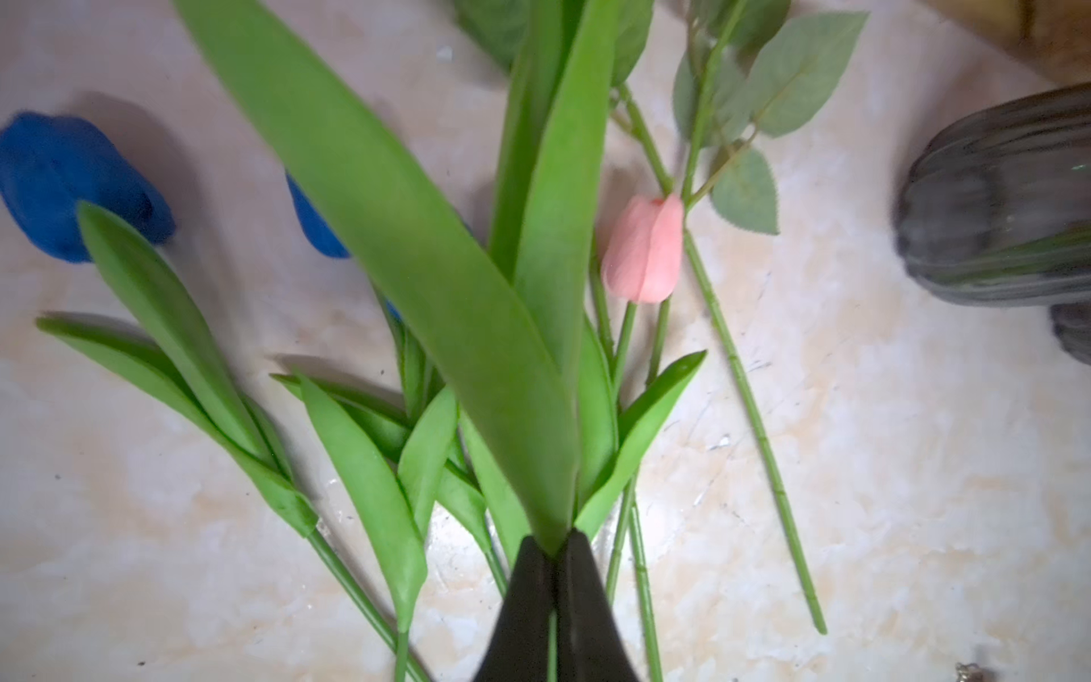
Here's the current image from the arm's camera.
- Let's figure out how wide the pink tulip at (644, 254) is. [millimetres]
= 32
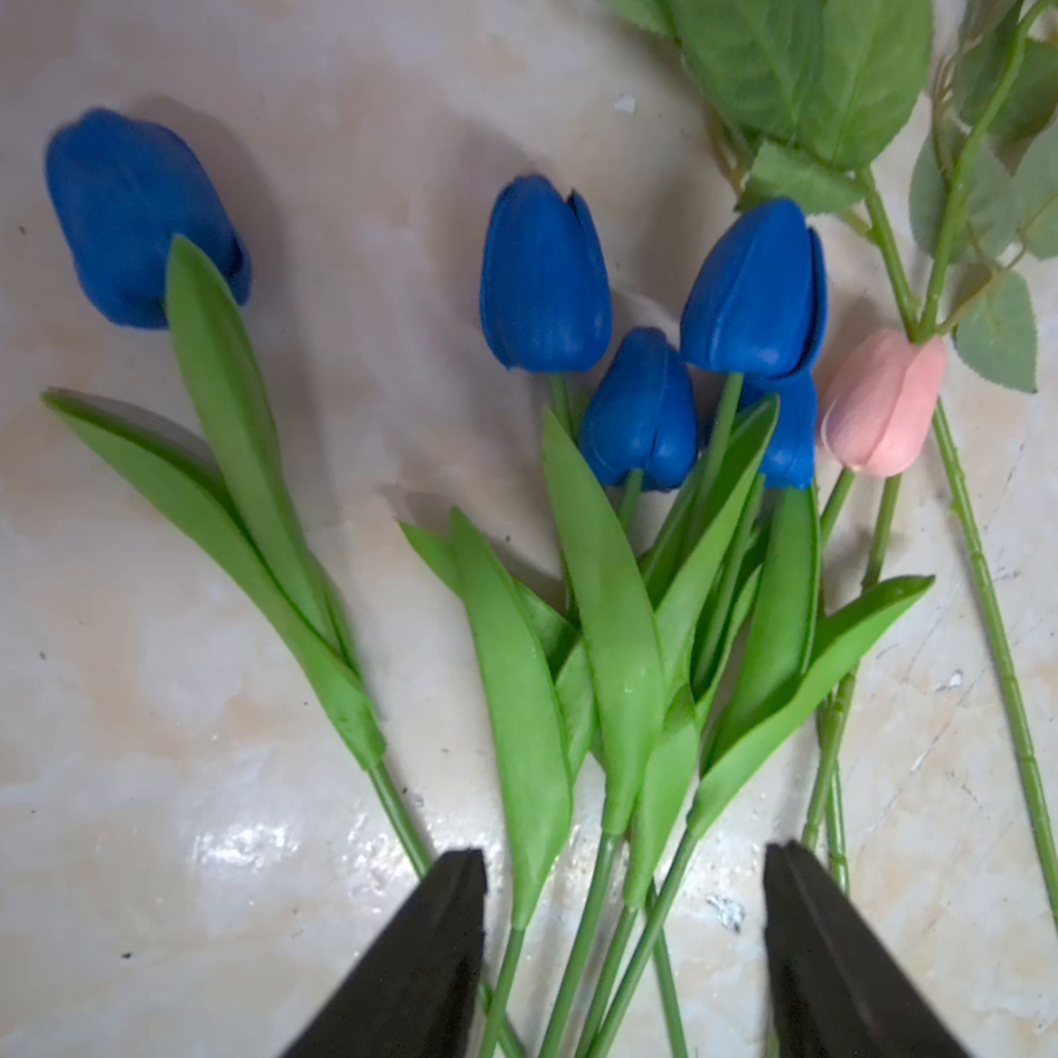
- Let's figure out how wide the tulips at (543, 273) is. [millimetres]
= 31
